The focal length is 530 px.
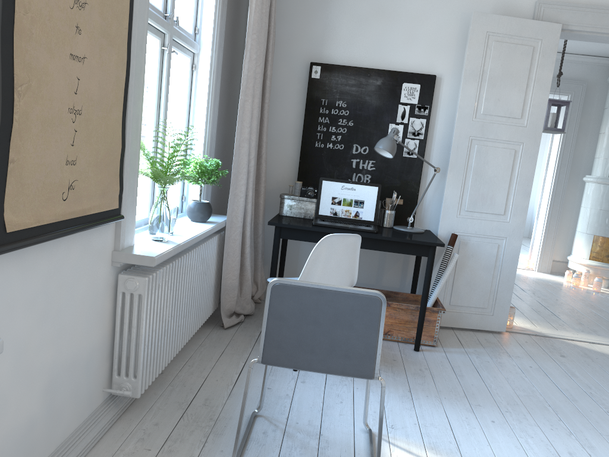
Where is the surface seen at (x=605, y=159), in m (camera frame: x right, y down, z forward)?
(3.69, -0.97, 6.45)

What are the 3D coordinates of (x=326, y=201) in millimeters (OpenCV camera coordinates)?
(157, -266, 3818)

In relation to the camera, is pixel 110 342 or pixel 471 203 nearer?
pixel 110 342

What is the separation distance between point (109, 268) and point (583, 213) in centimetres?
626

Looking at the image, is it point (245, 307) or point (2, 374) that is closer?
point (2, 374)

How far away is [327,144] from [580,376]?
2.39 meters

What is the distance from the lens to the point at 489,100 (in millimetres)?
3845

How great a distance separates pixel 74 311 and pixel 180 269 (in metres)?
0.81

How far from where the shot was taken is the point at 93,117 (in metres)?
1.79

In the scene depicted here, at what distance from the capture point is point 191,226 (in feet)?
9.82

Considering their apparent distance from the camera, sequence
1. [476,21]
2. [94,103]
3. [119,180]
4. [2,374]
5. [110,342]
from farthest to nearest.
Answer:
[476,21] > [110,342] > [119,180] > [94,103] > [2,374]

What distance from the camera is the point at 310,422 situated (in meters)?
2.47

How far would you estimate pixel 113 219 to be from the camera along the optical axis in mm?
2043

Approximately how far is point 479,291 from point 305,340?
2552 mm

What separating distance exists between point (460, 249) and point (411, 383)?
136 cm

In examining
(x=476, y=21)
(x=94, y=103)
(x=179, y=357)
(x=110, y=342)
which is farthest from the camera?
(x=476, y=21)

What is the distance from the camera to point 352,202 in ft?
12.5

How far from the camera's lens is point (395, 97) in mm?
3980

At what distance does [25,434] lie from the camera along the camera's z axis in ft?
5.55

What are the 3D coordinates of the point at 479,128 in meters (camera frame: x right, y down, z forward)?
(1.29, -0.81, 3.88)

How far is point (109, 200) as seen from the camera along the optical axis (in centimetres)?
199

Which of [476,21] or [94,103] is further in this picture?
[476,21]

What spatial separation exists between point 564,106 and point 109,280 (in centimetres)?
478
